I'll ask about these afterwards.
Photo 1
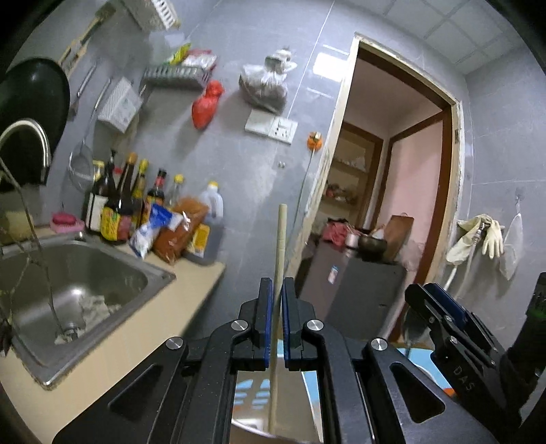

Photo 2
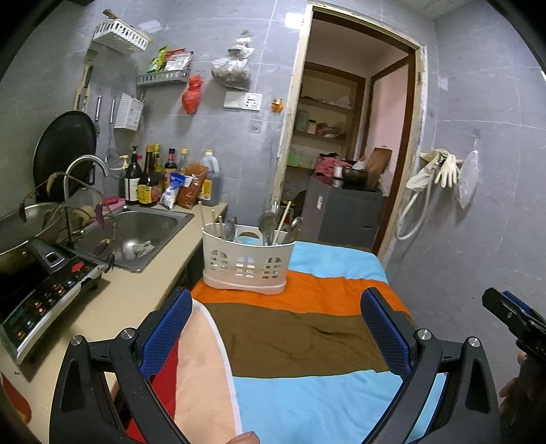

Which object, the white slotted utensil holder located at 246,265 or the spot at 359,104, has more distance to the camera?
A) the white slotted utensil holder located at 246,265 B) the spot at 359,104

B

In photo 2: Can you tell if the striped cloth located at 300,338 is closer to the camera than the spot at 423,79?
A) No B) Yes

B

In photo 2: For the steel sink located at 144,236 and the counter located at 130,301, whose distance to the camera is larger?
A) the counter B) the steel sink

B

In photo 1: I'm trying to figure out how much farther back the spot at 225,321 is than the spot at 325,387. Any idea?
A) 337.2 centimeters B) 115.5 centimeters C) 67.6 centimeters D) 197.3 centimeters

C

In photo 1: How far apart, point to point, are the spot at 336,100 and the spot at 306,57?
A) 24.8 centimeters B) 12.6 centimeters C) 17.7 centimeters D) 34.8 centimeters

A

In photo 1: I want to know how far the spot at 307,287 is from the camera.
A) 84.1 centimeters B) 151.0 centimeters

B

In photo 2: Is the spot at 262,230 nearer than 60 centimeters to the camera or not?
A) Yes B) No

A

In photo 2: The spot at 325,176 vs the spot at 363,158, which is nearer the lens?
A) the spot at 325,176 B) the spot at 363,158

B

